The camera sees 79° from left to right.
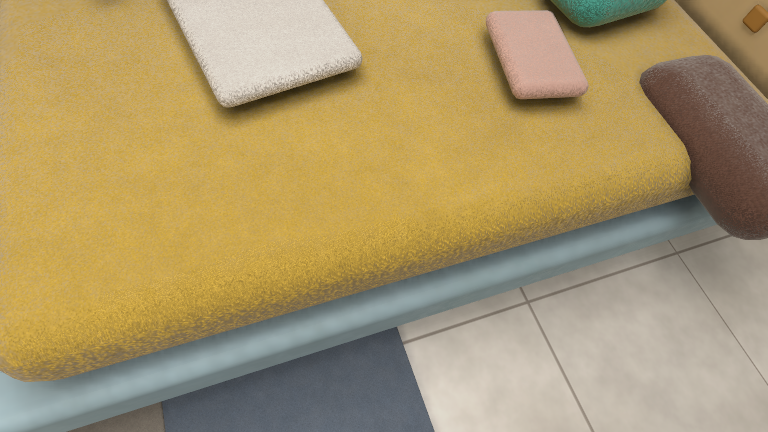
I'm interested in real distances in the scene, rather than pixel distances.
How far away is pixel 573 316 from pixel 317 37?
110.8cm

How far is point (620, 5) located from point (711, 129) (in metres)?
0.416

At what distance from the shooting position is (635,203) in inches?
46.41

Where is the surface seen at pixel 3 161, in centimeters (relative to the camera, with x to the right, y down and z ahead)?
(-78.6, -11.3, 96.0)

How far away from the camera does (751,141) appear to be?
3.670 feet

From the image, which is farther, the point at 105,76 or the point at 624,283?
the point at 624,283

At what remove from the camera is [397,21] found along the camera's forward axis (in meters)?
1.299

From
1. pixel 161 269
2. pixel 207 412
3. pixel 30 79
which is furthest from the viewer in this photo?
pixel 207 412

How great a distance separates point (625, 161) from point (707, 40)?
0.632 meters

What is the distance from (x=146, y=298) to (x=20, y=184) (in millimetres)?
370

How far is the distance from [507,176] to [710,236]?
106.9cm

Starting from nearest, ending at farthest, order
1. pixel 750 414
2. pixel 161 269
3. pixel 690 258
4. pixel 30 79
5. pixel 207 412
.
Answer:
pixel 161 269, pixel 30 79, pixel 207 412, pixel 750 414, pixel 690 258

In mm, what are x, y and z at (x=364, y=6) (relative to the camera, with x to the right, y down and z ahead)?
(-55, -594, 1316)

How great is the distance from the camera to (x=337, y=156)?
1.049 metres

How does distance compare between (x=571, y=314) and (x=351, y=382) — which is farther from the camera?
(x=571, y=314)

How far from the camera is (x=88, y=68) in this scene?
109.6 cm

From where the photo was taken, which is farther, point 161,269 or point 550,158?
point 550,158

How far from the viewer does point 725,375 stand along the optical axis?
1.409 metres

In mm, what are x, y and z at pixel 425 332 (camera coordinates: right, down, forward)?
(123, 345, 1373)

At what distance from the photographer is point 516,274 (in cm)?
123.0

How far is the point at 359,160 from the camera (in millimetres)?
1051

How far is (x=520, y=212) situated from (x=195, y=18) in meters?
0.889

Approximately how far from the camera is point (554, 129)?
1.163 metres
